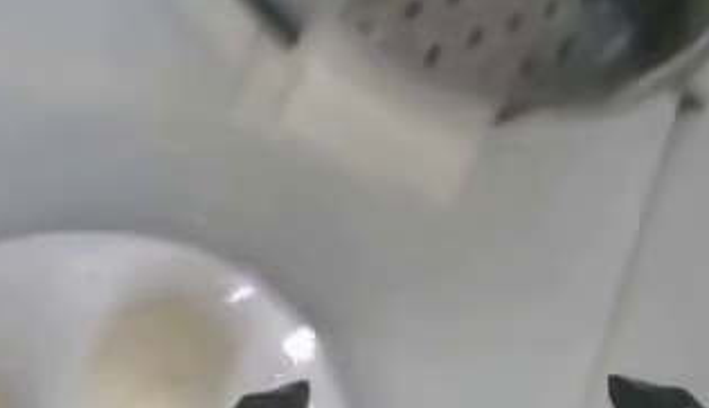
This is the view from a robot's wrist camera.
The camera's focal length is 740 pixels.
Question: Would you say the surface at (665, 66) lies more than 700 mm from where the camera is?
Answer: No.

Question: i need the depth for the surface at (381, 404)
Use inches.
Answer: ~20 in.

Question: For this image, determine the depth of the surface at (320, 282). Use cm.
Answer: ~49 cm.

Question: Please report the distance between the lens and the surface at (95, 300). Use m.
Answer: ~0.43 m.

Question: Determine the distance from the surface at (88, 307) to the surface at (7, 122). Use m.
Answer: ~0.11 m.

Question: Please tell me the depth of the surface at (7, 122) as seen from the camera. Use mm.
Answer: ~422 mm.

